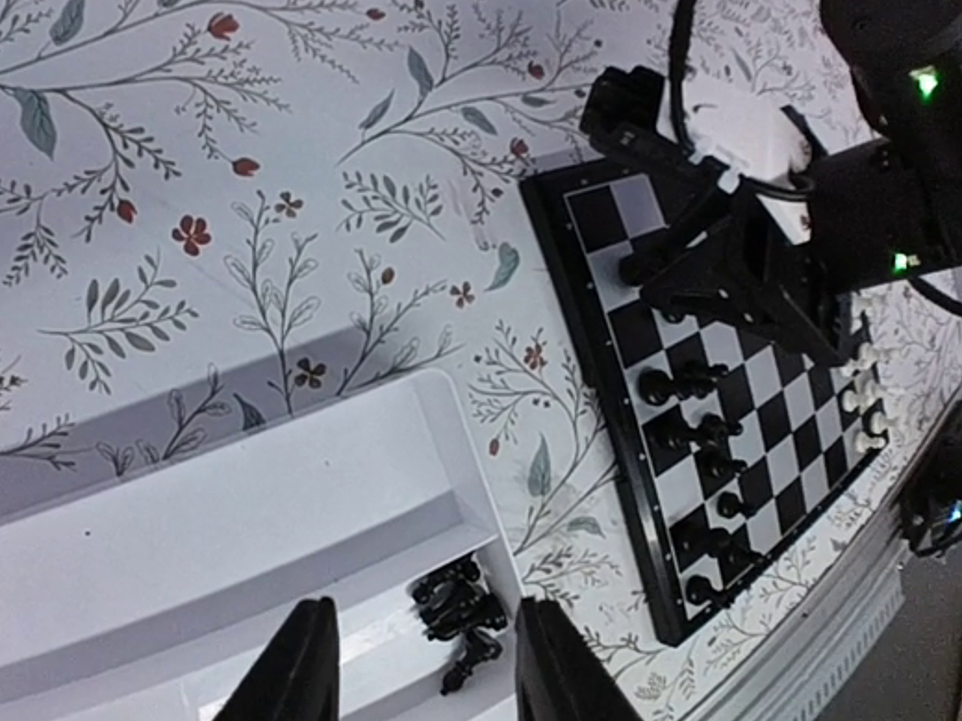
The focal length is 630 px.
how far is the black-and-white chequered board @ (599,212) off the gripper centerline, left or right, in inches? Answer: 3.5 in right.
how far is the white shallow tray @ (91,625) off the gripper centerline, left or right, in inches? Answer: 5.6 in left.
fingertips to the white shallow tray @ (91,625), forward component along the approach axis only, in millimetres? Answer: Roughly 75 mm.
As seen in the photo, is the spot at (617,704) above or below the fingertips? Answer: Below.
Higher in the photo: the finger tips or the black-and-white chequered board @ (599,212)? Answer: The black-and-white chequered board @ (599,212).
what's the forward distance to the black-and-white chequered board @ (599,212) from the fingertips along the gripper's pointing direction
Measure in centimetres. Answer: Roughly 25.1 cm.
